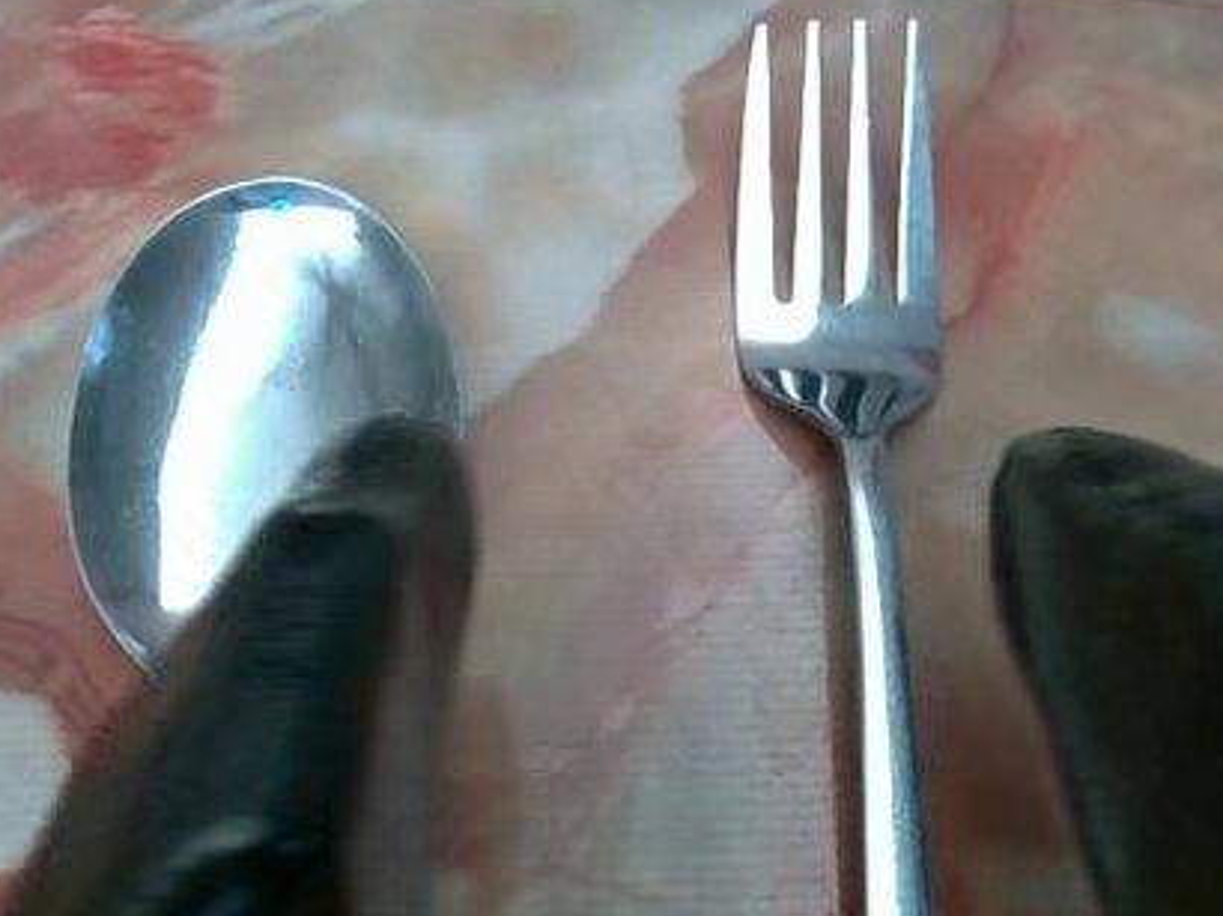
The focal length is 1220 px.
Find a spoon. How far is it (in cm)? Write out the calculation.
Position in the image: (266, 386)
Edge pixels: (72, 510), (408, 247)
Size in pixels = √((408 − 72)² + (510 − 247)²) = 427 px
Real size ≈ 4.3 cm
Depth = focal length × real size ÷ size in pixels = 1220 × 4.3 ÷ 427 = 12.3 cm
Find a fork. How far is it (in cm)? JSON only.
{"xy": [851, 323], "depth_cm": 13.8}
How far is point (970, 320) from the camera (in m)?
0.141
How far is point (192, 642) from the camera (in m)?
0.068
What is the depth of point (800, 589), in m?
0.121
